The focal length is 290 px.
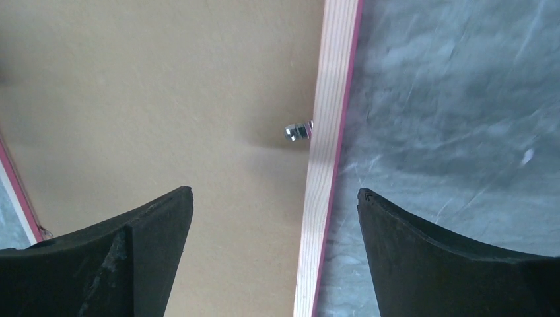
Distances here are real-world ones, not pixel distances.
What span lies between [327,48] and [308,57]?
0.059ft

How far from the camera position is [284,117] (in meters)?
0.176

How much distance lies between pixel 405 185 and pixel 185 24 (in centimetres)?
16.3

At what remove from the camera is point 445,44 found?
0.434ft

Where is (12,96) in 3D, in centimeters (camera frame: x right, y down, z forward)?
(-24.5, -5.5, 25.5)

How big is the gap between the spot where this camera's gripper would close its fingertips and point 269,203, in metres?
0.060

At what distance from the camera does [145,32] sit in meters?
0.184

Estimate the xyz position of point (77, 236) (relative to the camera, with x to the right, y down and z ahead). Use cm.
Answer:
(-6.0, 2.3, 8.1)

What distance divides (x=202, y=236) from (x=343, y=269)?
0.397ft

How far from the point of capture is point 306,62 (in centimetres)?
15.8

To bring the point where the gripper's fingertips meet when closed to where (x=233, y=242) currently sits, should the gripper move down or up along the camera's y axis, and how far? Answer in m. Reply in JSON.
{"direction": "down", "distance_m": 0.052}

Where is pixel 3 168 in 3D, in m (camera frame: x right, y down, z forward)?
(-0.288, 0.011, 0.290)

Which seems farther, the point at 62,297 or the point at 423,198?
the point at 423,198

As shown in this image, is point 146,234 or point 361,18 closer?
point 146,234

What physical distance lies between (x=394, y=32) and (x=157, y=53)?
0.146m

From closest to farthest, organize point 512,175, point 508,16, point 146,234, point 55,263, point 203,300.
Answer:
point 55,263 < point 146,234 < point 508,16 < point 512,175 < point 203,300

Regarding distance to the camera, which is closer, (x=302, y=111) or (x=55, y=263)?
(x=55, y=263)

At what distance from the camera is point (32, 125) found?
0.263m

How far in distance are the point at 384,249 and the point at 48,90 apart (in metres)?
0.281

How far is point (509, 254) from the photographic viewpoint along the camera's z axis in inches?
2.60

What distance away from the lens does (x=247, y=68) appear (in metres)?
0.171

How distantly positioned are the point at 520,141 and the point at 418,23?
0.249ft

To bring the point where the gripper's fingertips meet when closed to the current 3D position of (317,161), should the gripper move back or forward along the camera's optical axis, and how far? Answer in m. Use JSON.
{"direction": "forward", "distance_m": 0.022}

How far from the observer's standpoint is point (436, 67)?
137 millimetres

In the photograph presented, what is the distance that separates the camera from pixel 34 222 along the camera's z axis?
1.054 ft

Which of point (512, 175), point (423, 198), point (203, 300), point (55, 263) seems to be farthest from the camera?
point (203, 300)

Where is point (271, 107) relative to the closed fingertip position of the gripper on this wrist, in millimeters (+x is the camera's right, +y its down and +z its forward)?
(-3, -49, 27)
